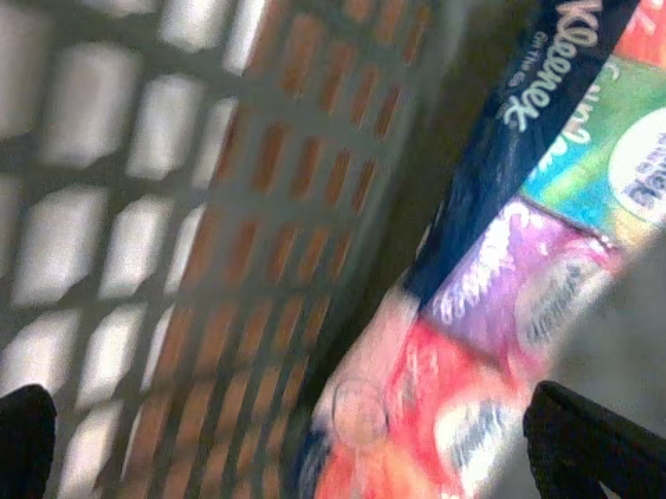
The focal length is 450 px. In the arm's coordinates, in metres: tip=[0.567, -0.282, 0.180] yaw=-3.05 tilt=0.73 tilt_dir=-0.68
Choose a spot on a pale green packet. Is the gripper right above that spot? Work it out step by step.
Pale green packet: at (636, 147)
Spot straight below the gripper: (430, 347)
Offset right in the picture ≈ 0.064 m
Offset up in the picture ≈ 0.067 m
Picture right, in the arm's axes = (cos(yaw), sin(yaw)) = (cos(-3.05), sin(-3.05)) = (-0.996, -0.091)
Picture up, in the arm's axes = (-sin(yaw), cos(yaw)) = (0.091, -0.996)
Move = offset right × picture right + offset up × picture up = 0.064 × (-0.996, -0.091) + 0.067 × (0.091, -0.996) = (-0.058, -0.073) m
Goal = tip + move = (0.567, -0.282) + (-0.058, -0.073) = (0.509, -0.355) m
Length of the move = √((-0.058)² + (-0.073)²) = 0.093 m
Lined up (within 0.02 m)? 0.093 ≥ 0.02, so no
